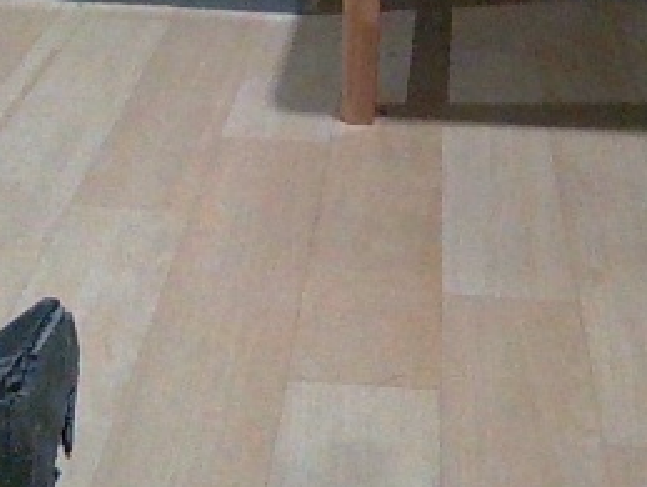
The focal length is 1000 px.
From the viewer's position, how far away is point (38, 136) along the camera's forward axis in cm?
110.7

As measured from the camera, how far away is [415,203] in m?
1.011

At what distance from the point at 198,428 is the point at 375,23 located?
49.3cm

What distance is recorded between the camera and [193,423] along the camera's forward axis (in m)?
0.780

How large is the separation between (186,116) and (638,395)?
1.965 feet

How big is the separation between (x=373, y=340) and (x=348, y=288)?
2.79 inches

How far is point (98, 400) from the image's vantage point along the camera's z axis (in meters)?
0.800

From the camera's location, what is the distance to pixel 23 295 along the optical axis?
89.8 centimetres

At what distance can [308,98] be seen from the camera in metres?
1.183

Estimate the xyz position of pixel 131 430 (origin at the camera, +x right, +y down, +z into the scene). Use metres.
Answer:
(-0.143, 0.138, 0.774)

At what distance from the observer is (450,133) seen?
1122 mm

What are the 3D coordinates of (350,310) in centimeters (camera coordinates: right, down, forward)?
(2.5, 5.7, 88.3)

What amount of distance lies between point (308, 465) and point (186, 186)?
38.4 centimetres

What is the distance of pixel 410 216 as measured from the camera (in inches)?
39.19

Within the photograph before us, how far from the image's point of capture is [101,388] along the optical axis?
0.810 m

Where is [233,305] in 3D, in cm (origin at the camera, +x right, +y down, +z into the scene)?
(-7.7, 5.2, 89.0)
